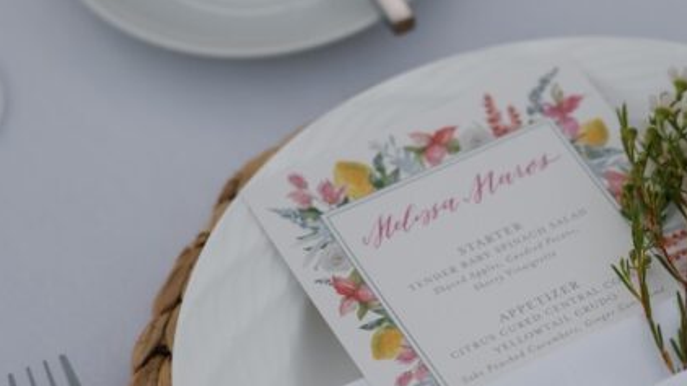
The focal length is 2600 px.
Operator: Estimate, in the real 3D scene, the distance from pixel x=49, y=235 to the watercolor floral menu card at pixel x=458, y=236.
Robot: The 3D distance between pixel x=49, y=235 and the watercolor floral menu card at pixel x=458, y=236 comes to 16.9 centimeters.
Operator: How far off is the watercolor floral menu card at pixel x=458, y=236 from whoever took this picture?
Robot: The camera is separated from the watercolor floral menu card at pixel x=458, y=236 by 91.2 centimeters.
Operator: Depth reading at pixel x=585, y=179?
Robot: Relative to the camera, pixel x=585, y=179 sits at a depth of 92.9 centimeters.
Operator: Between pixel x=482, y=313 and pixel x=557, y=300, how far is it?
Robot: A string stretched from pixel x=557, y=300 to pixel x=482, y=313 would measure 2.6 centimeters.
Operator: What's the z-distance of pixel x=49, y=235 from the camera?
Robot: From where the picture was taken, pixel x=49, y=235 is about 97.9 centimeters away.
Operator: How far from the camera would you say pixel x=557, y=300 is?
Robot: Seen from the camera, pixel x=557, y=300 lies at a depth of 89.6 centimeters.
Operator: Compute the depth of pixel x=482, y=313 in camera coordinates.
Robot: From where the picture was taken, pixel x=482, y=313 is about 89.2 centimeters away.
